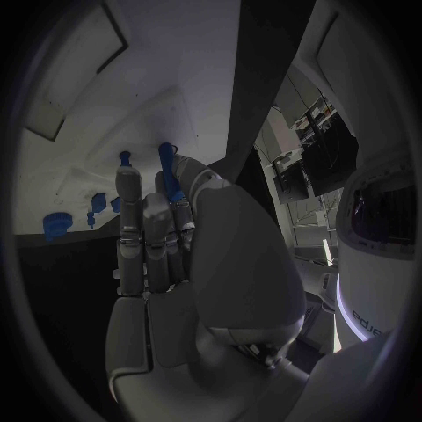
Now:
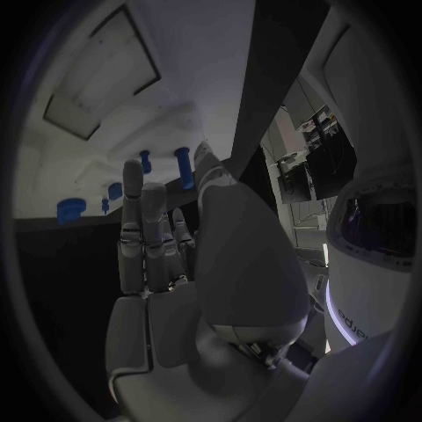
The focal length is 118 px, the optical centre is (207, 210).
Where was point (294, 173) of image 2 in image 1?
[289, 172]
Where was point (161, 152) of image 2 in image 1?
[144, 153]
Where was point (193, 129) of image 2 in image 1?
[180, 122]
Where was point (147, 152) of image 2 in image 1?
[127, 154]
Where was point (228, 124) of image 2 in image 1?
[221, 116]
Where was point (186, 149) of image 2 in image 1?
[174, 148]
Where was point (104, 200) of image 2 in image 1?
[89, 214]
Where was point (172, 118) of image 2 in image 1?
[153, 107]
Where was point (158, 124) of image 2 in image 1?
[137, 116]
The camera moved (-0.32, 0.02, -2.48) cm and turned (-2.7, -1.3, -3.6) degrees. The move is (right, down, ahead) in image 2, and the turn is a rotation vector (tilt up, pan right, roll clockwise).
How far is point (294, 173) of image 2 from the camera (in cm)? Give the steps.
In image 1: (289, 172)
Lens distortion: too large to triangulate
Depth by eye ≈ 124.3 cm
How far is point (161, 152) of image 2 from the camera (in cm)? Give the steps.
In image 1: (144, 153)
Lens distortion: too large to triangulate
Depth by eye ≈ 13.5 cm
